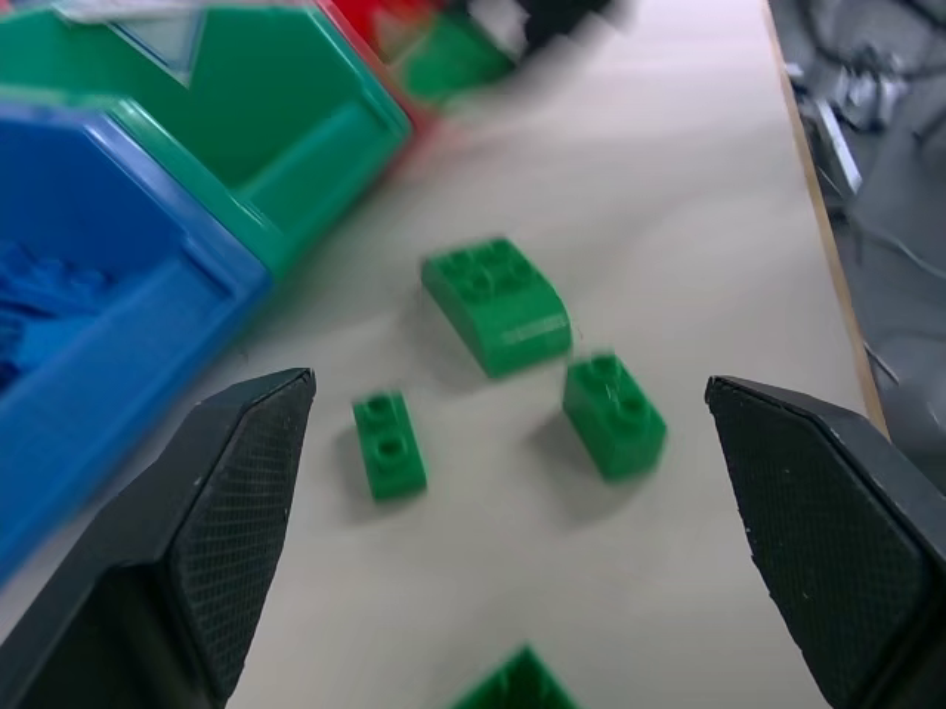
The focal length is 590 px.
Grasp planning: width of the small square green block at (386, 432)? Best guess: 0.015 metres.
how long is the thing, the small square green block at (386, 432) About 0.031 metres, I think.
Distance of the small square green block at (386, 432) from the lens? Roughly 0.166 metres from the viewpoint.
